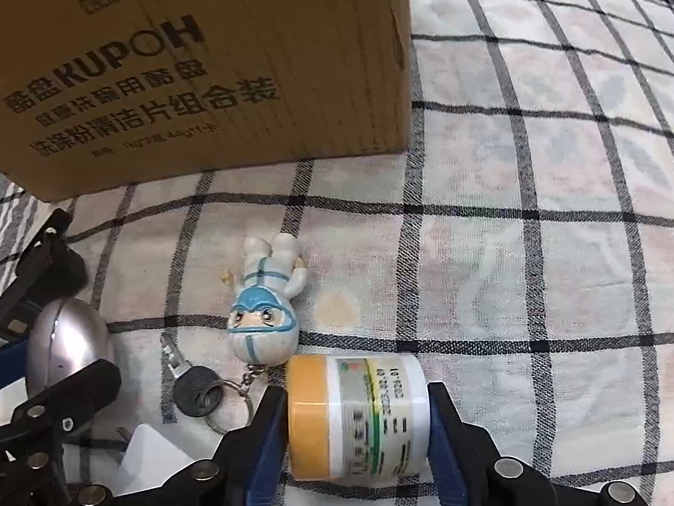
Input: Does nudging the key at (197, 394) toward the left edge of the picture mean closing in on the yellow lid sideways?
Output: no
Input: Should the operator aim the camera further left or right to push the cardboard box at (190, 13) out of the frame sooner?
Output: right
Input: If the camera had to dodge the cardboard box at (190, 13), which way should it dodge, right or left?
Output: right
Input: To centre the key at (197, 394) in view, should the wrist camera pan left or right?
Output: left
